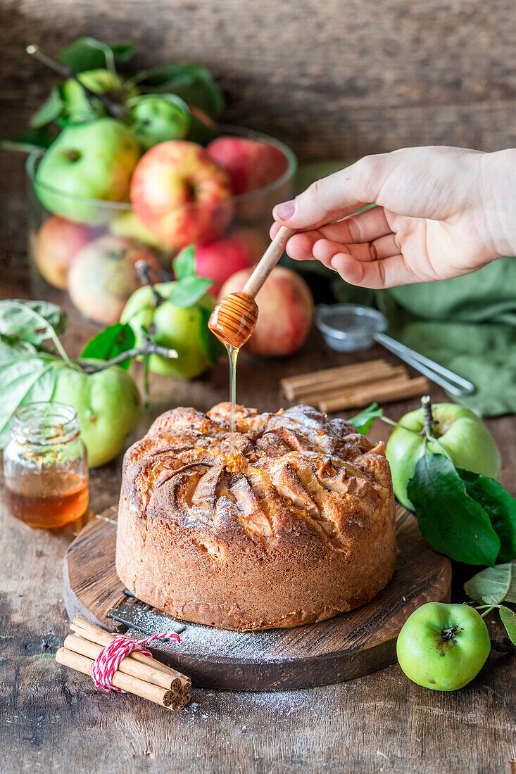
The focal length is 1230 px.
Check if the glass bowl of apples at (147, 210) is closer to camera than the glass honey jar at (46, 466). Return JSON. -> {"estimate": false}
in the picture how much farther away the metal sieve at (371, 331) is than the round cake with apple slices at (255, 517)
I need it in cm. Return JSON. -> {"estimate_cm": 38.2}
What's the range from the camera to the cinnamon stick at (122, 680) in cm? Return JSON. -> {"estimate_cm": 71.3}
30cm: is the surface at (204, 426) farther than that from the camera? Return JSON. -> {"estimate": true}
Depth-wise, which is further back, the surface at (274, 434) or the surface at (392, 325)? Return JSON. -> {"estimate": "surface at (392, 325)"}
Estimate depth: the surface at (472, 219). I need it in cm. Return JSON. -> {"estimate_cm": 76.4}
